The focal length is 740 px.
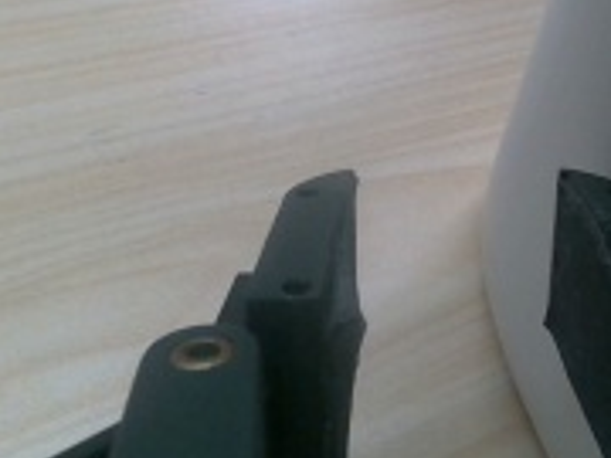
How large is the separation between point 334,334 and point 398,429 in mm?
88

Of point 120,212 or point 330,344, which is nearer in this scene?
point 330,344

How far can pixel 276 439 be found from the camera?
0.268 feet

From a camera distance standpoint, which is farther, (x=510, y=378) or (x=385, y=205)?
(x=385, y=205)

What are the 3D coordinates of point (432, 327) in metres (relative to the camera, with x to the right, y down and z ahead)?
(0.031, 0.023, 0.176)

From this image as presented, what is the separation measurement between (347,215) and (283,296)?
0.022m

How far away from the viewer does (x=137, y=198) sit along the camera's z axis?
0.626 ft

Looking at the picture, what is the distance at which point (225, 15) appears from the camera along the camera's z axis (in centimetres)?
22.8

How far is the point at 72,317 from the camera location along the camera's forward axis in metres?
0.174

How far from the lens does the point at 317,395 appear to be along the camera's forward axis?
3.13 inches

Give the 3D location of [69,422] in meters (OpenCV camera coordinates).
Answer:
(-0.048, 0.040, 0.162)

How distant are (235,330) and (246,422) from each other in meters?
0.014

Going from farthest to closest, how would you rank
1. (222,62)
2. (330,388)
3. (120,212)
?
(222,62) > (120,212) > (330,388)

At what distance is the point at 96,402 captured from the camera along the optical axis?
0.164 m

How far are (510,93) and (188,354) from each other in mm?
170

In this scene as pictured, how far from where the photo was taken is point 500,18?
235 millimetres

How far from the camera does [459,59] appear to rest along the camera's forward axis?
224mm

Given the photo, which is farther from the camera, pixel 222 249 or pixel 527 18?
pixel 527 18

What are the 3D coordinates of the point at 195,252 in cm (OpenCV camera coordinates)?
(-2.6, 0.6, 18.4)

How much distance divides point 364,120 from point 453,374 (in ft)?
0.253

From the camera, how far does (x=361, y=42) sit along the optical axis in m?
0.225

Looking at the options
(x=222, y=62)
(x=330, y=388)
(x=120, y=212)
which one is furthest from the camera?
(x=222, y=62)
